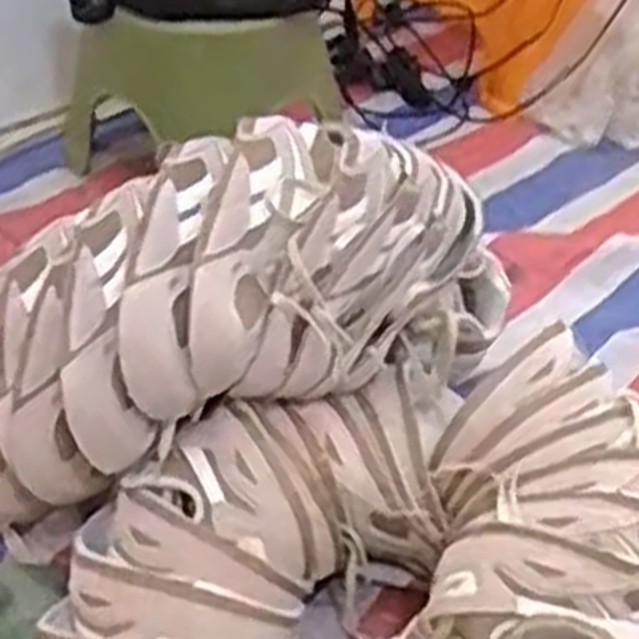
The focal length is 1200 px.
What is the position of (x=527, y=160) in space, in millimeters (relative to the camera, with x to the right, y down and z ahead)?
(262, -200, 1533)

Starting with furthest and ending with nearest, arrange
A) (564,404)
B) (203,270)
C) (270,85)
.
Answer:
(270,85) → (564,404) → (203,270)

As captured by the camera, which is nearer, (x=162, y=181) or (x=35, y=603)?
(x=162, y=181)

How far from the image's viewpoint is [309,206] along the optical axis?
0.852m

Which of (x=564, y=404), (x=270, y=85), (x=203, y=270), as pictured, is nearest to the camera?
(x=203, y=270)

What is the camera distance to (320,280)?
85.4 centimetres

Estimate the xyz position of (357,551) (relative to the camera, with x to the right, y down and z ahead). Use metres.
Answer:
(0.029, 0.179, 0.916)

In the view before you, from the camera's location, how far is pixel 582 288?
50.74 inches

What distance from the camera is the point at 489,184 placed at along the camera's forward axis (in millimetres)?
1528

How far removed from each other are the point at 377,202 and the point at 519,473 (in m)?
0.220

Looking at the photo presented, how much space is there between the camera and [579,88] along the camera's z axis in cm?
150.9

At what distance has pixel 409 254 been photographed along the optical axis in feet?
2.967

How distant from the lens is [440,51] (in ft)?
5.581

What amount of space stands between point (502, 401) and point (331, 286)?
15.7 cm

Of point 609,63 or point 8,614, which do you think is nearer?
point 8,614

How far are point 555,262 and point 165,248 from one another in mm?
644

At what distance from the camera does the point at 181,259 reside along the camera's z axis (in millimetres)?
819

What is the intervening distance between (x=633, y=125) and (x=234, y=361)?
878 millimetres

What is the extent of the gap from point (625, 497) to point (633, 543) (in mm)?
31

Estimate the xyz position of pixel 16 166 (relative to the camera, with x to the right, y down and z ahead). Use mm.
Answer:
(-402, -203, 1582)

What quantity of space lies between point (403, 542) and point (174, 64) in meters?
0.718

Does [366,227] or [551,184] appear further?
[551,184]

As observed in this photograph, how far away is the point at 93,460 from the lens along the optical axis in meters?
0.845
